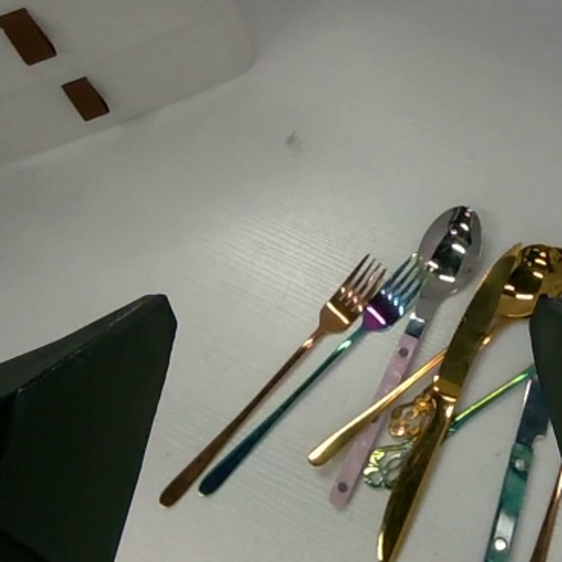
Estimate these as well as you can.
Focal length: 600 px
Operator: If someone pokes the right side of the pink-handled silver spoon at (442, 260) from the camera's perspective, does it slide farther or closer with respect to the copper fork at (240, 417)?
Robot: Closer.
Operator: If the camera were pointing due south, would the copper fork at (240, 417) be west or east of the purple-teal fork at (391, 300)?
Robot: East.
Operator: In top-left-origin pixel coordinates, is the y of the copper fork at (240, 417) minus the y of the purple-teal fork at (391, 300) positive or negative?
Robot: Positive.
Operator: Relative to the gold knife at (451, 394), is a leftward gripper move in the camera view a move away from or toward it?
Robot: Away from.
